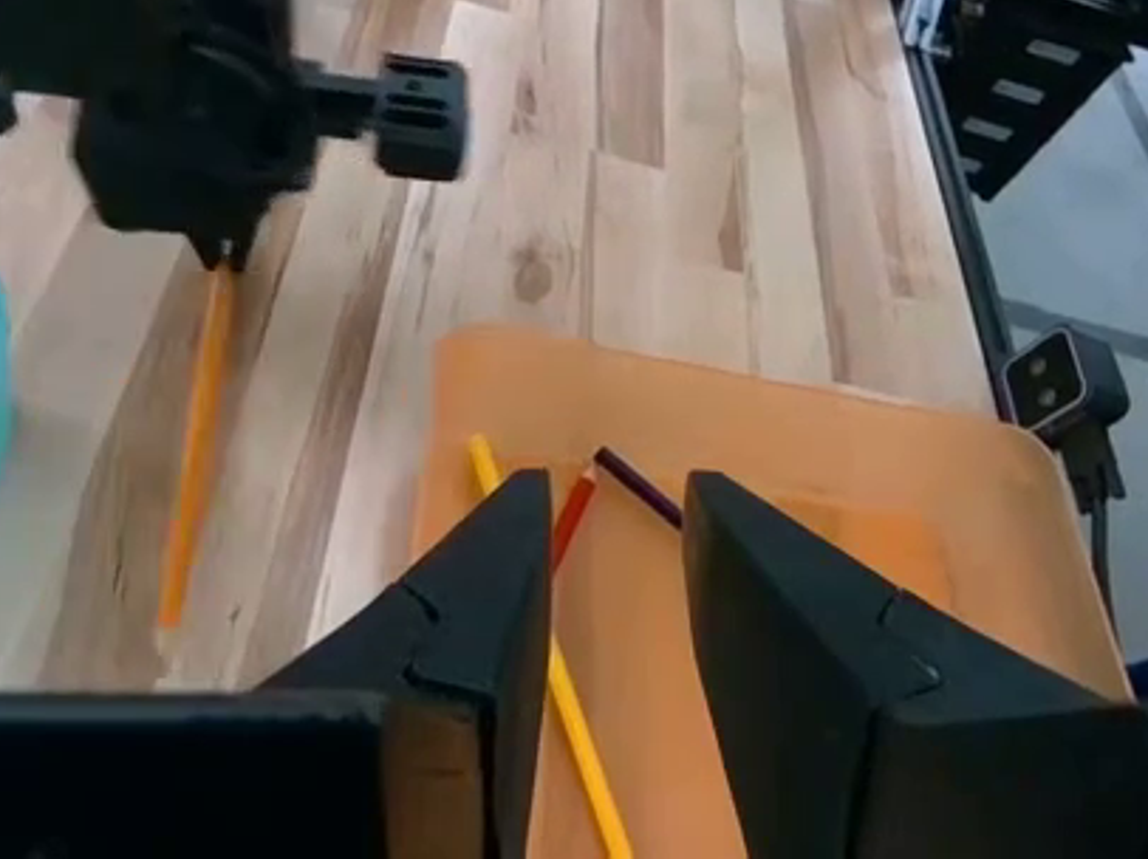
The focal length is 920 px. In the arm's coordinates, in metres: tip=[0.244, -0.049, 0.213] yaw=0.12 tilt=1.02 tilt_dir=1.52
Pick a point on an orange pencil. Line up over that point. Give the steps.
Orange pencil: at (193, 433)
Where the gripper would land: (394, 840)
Error right in the image: about -0.090 m
Error up in the image: about 0.134 m
Image right, in the arm's axes = (cos(yaw), sin(yaw)) = (cos(0.12), sin(0.12)) = (0.993, 0.120)
Image up, in the arm's axes = (-sin(yaw), cos(yaw)) = (-0.120, 0.993)
Move = error right * image right + error up * image up = -0.090 * (0.993, 0.120) + 0.134 * (-0.120, 0.993) = (-0.105, 0.122) m
Goal = tip + move = (0.244, -0.049) + (-0.105, 0.122) = (0.139, 0.073) m
Distance to move = sqrt((-0.105)^2 + 0.122^2) = 0.161 m
Lined up before the move (within 0.02 m)? 0.161 >= 0.02, so no
